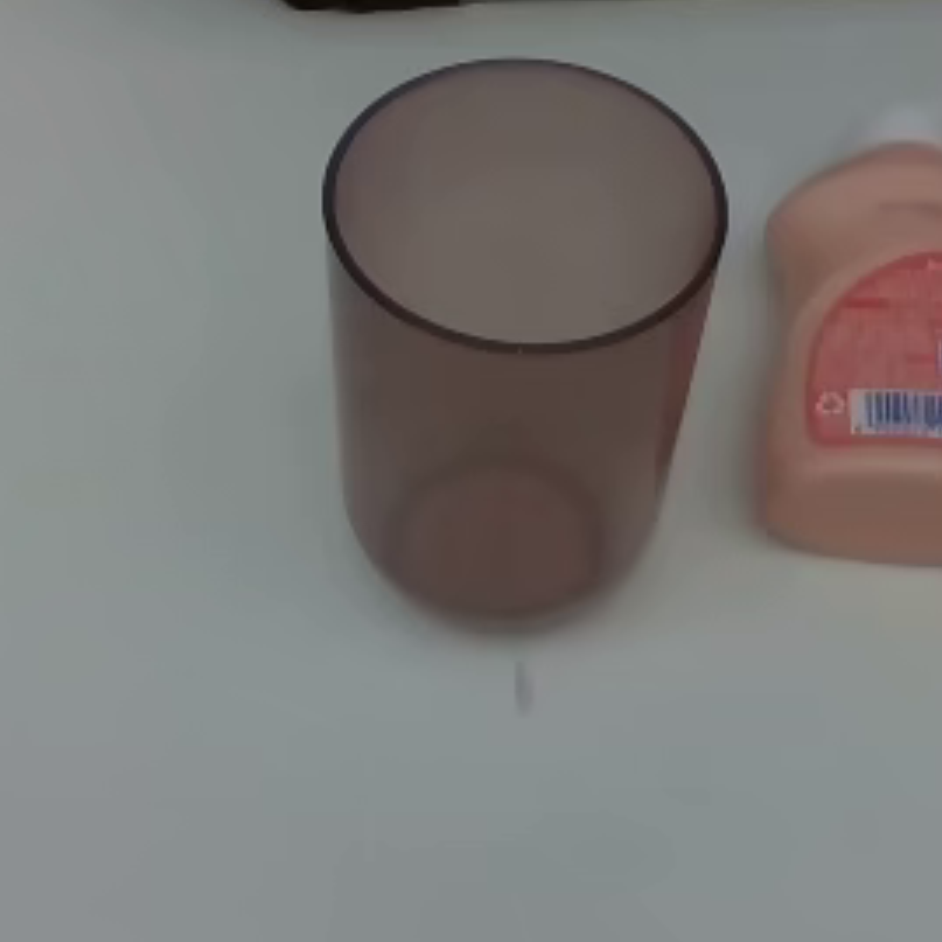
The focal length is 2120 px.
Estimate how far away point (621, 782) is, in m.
0.402
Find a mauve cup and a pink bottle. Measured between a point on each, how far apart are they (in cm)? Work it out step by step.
Mauve cup: pixel (523, 211), depth ≈ 37.5 cm
Pink bottle: pixel (894, 449), depth ≈ 41.5 cm
Offset across the image ≈ 8.4 cm
Depth offset = 41.5 − 37.5 = 4.0 cm
Total distance = √(offset across the image² + depth offset²) = √(8.4² + 4.0²) = 9.3 cm
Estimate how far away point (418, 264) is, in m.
0.368
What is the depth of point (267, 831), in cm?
39.2
